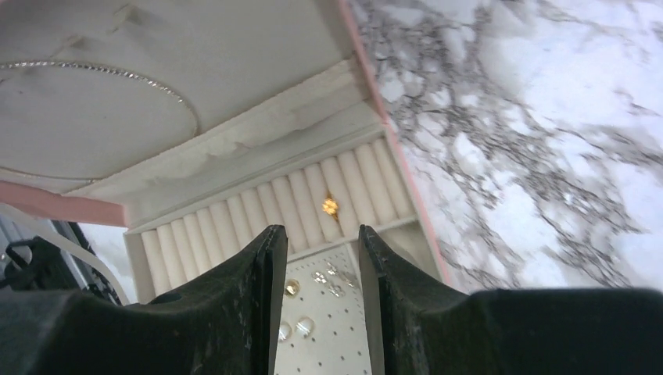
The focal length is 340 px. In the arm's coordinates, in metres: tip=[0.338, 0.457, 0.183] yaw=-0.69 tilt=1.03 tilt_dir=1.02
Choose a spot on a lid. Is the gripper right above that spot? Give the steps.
Lid: at (150, 86)
Spot straight below the gripper: (370, 235)
Error right in the image ≈ -0.081 m
Error up in the image ≈ 0.071 m
Image right, in the arm's axes = (cos(yaw), sin(yaw)) = (cos(-0.69), sin(-0.69)) = (0.771, -0.637)
Image up, in the arm's axes = (-sin(yaw), cos(yaw)) = (0.637, 0.771)
Move = error right × image right + error up × image up = -0.081 × (0.771, -0.637) + 0.071 × (0.637, 0.771) = (-0.017, 0.106) m
Goal = tip + move = (0.338, 0.457) + (-0.017, 0.106) = (0.321, 0.563) m
Length of the move = √((-0.017)² + 0.106²) = 0.107 m
Lined up (within 0.02 m)? 0.107 ≥ 0.02, so no
